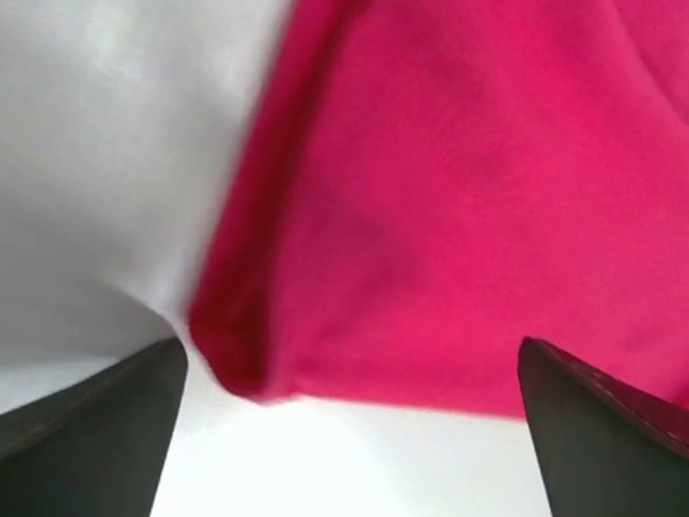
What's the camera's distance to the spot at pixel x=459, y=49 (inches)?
5.6 inches
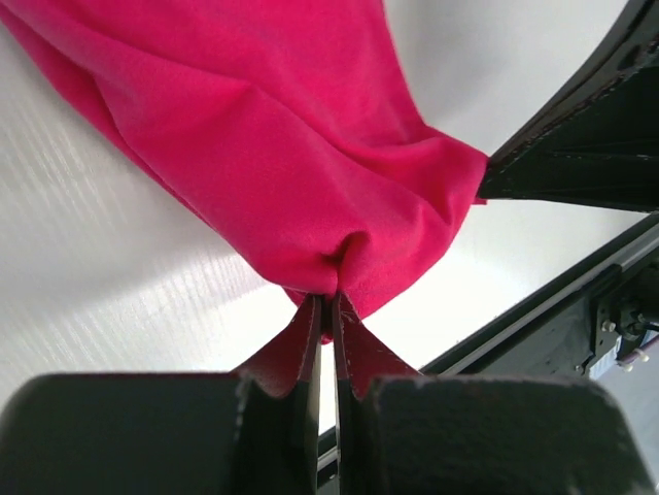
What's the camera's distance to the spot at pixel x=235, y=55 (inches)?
6.1 inches
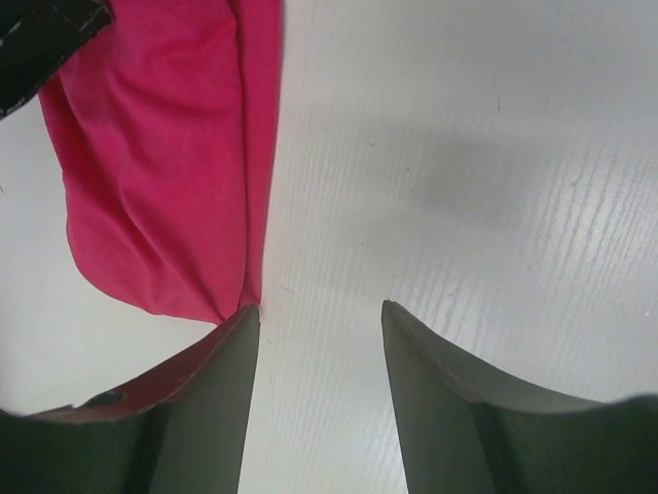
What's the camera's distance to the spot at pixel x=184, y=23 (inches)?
8.2 inches
